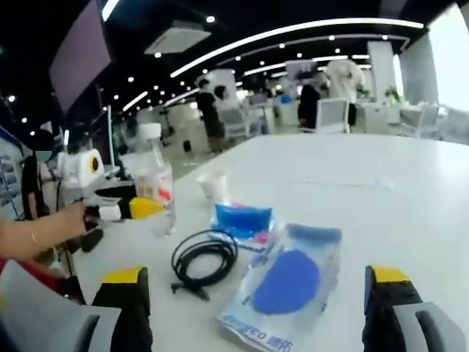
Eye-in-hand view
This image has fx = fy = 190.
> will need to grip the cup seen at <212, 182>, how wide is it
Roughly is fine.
6 cm
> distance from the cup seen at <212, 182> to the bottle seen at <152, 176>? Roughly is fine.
19 cm
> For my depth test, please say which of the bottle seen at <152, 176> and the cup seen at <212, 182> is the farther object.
the cup
